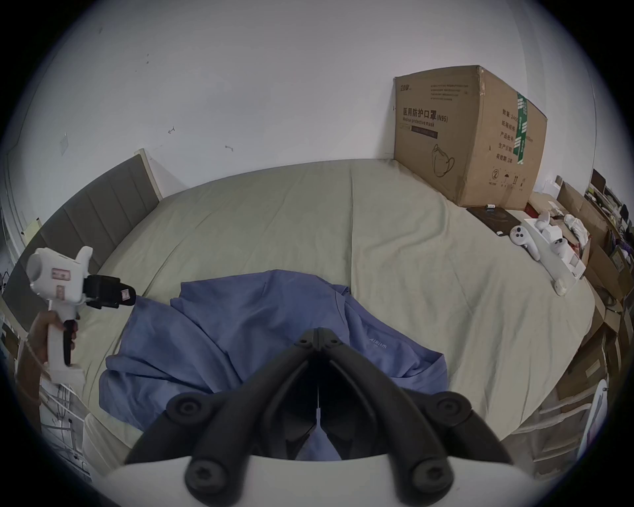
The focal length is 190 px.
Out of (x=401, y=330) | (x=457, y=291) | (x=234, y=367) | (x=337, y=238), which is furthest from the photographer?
(x=337, y=238)

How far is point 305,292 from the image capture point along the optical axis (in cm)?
29.2

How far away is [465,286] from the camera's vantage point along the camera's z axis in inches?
11.14

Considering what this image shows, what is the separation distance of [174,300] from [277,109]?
94.0 cm

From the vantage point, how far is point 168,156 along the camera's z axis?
0.792 meters

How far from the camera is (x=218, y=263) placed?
1.274 ft

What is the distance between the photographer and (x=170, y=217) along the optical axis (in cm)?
63.7

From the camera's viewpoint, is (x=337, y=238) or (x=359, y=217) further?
(x=359, y=217)

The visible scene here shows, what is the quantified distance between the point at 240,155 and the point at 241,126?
161 mm

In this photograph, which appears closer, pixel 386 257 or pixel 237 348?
pixel 237 348

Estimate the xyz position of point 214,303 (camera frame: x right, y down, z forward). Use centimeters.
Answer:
(-18.3, 8.8, 29.6)

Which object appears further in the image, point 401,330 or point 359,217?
point 359,217

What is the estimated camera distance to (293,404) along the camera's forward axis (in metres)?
0.061

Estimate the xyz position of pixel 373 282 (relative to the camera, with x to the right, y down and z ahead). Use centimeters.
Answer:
(9.9, 5.0, 31.7)

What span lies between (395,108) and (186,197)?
122.2cm

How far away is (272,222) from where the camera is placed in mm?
489

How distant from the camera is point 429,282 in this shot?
302 mm

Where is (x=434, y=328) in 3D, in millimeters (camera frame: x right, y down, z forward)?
(180, 115, 237)

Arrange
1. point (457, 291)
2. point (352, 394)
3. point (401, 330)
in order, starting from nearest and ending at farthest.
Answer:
point (352, 394) < point (401, 330) < point (457, 291)

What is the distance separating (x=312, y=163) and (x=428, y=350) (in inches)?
37.79

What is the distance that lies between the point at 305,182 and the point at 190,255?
1.618 feet

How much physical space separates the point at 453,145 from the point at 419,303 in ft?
1.901

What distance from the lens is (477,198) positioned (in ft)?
1.618
